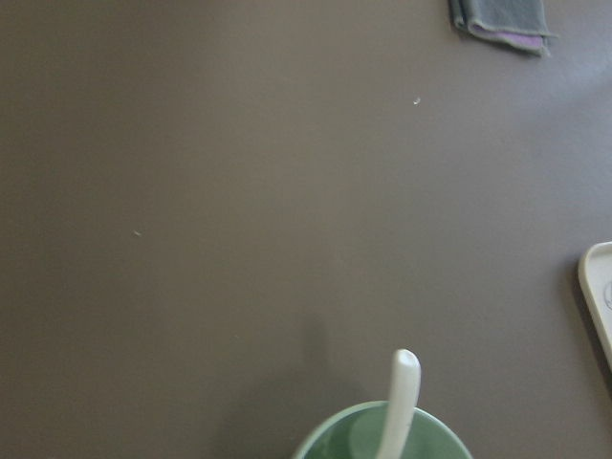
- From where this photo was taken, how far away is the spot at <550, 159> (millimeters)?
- The spot at <550, 159> sits about 464 mm away.
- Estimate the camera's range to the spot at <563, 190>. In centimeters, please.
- Roughly 45.2 cm.
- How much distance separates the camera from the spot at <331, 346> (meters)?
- The depth is 0.354 m.
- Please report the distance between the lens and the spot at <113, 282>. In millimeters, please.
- Depth: 302 mm.
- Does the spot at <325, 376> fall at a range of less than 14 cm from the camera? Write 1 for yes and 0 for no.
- 0
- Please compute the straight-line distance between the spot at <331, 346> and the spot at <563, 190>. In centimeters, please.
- Around 29.3 cm.
